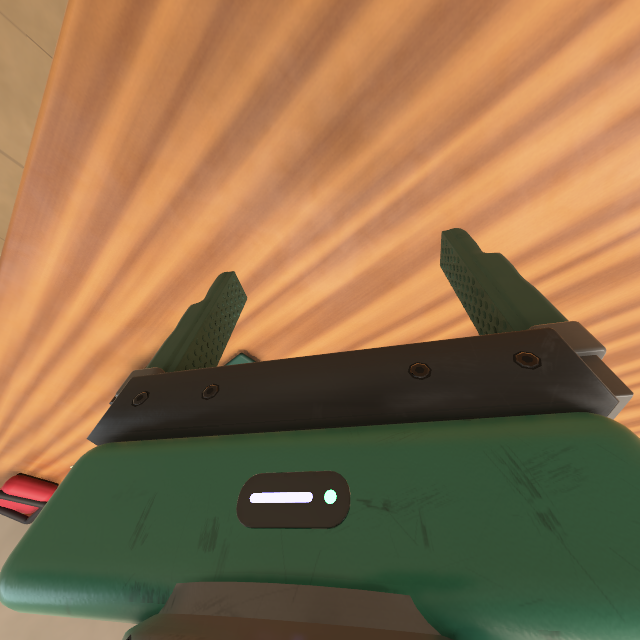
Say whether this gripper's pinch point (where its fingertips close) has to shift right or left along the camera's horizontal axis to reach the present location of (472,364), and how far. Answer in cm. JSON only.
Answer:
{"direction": "right", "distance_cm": 2.4}

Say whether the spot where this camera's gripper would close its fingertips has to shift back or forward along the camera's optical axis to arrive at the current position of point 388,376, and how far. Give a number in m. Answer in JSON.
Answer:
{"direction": "back", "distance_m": 0.091}

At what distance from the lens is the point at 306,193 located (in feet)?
0.847

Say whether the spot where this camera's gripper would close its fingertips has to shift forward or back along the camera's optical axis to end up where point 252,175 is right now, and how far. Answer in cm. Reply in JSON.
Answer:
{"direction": "forward", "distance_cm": 10.1}

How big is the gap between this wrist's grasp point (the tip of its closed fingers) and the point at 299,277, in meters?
0.173

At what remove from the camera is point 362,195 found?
0.257 m

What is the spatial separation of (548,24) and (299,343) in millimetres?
361

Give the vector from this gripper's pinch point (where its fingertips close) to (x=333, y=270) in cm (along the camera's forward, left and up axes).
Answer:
(16.0, -0.8, 2.8)

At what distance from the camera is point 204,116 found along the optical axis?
0.224 m

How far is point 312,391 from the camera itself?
6.1 cm

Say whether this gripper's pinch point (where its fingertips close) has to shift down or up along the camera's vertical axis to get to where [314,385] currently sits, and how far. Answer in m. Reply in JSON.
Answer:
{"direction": "down", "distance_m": 0.044}

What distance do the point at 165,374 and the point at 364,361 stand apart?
5.6 centimetres

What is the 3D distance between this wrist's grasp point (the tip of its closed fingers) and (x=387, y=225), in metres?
0.153

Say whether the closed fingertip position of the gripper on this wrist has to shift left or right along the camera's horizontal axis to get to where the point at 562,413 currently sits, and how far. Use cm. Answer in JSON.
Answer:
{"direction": "right", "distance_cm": 3.5}

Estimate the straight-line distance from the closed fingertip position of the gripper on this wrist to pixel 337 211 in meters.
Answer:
0.142

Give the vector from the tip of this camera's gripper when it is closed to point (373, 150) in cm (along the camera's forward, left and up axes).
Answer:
(8.3, -3.8, 11.7)

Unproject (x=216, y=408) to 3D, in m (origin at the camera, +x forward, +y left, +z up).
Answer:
(0.064, 0.024, -0.021)

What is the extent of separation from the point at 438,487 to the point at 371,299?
0.983ft

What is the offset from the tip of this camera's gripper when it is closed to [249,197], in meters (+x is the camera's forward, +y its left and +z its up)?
(0.114, 0.076, 0.090)

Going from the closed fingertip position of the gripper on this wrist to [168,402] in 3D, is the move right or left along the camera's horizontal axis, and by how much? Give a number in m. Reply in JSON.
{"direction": "left", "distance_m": 0.046}
